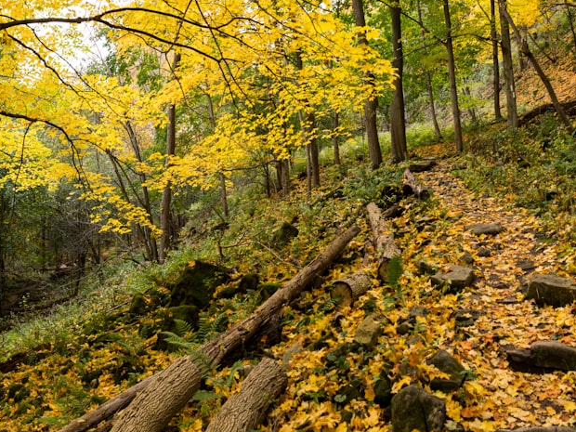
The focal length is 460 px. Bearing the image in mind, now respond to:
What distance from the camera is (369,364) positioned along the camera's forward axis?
4457 millimetres

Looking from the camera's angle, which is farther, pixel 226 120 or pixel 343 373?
pixel 226 120

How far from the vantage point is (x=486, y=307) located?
210 inches

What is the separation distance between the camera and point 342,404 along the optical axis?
419 centimetres

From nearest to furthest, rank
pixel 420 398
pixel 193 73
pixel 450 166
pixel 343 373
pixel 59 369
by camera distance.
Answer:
pixel 420 398 < pixel 343 373 < pixel 59 369 < pixel 193 73 < pixel 450 166

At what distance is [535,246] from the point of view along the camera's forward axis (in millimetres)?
6646

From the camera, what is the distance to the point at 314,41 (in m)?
5.37

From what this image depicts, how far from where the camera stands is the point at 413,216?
8869 millimetres

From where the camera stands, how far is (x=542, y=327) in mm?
4680

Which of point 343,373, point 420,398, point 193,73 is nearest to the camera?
point 420,398

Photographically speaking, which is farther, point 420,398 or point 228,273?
point 228,273

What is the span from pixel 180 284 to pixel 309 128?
7.43 m

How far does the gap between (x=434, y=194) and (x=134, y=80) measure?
51.3ft

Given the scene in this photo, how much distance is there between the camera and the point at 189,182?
13548 millimetres

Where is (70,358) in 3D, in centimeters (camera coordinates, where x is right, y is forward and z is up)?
(-381, 775, -249)

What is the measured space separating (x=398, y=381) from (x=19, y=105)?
246 inches

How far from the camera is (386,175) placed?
1243cm

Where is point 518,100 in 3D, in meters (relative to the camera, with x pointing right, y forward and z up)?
(10.47, 22.06, 5.26)

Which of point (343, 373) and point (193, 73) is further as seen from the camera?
point (193, 73)

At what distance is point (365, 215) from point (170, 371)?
5.88 meters

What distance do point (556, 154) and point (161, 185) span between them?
30.6ft

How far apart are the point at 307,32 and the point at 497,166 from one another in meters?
7.38

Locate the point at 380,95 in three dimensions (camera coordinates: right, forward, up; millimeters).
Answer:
(2059, 10637, 2726)
